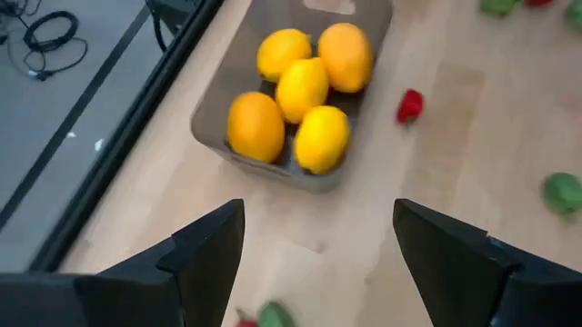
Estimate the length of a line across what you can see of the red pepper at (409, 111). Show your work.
Physical size ≈ 3.4 cm
Edge pixels: (405, 124), (417, 91)
Size in the image = √((417 - 405)² + (124 - 91)²) = 35 px
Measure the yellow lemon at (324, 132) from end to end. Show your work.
Physical size ≈ 6.3 cm
Edge pixels: (308, 169), (336, 108)
Size in the image = √((336 - 308)² + (169 - 108)²) = 67 px
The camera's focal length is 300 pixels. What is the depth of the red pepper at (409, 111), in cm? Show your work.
Distance from the camera = focal length × physical size / size in the image = 300 × 3.4 / 35 = 29.1 cm
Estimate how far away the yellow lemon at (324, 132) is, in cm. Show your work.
Distance from the camera = focal length × physical size / size in the image = 300 × 6.3 / 67 = 28.2 cm
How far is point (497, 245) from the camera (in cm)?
6.9
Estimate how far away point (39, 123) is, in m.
1.421
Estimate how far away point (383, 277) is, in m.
0.272
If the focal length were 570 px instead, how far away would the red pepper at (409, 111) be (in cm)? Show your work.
Distance from the camera = focal length × physical size / size in the image = 570 × 3.4 / 35 = 55.4 cm
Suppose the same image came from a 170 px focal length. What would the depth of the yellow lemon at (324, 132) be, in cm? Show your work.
Distance from the camera = focal length × physical size / size in the image = 170 × 6.3 / 67 = 16.0 cm
